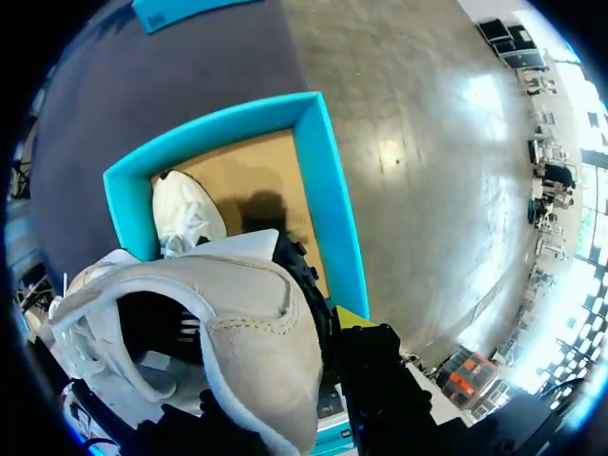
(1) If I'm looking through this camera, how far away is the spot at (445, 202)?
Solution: The camera is 62.7 inches from the spot at (445, 202).
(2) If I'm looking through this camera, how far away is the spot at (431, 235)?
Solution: The camera is 63.8 inches from the spot at (431, 235).
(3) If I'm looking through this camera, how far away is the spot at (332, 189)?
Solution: The camera is 10.1 inches from the spot at (332, 189).
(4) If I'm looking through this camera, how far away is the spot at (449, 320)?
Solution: The camera is 88.4 inches from the spot at (449, 320).
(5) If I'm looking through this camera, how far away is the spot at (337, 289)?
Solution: The camera is 14.5 inches from the spot at (337, 289).
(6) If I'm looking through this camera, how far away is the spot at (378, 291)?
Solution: The camera is 61.7 inches from the spot at (378, 291).
